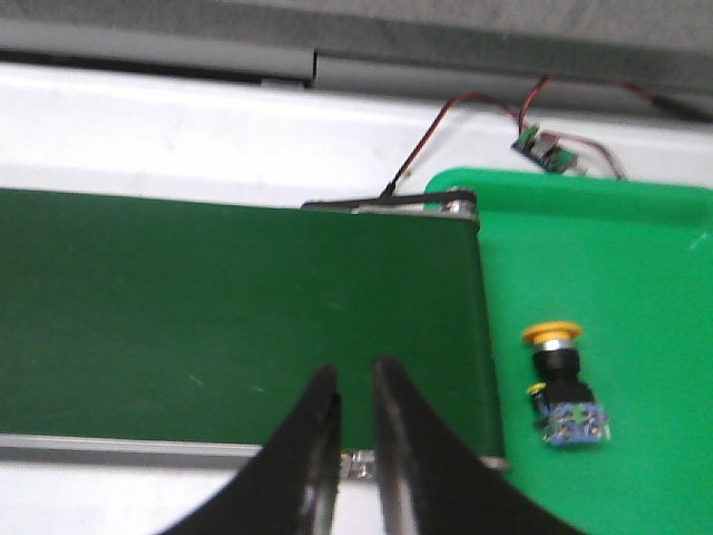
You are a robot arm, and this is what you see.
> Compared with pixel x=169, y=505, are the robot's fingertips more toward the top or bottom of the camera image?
The robot's fingertips are nearer the top of the camera image than pixel x=169, y=505.
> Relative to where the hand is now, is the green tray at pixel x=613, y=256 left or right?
Hmm, right.
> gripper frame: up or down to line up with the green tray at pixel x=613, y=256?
Shift down.
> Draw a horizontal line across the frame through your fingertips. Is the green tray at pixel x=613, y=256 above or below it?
The green tray at pixel x=613, y=256 appears above the fingertips in the frame.
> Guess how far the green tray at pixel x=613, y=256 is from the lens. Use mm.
About 425 mm from the camera.
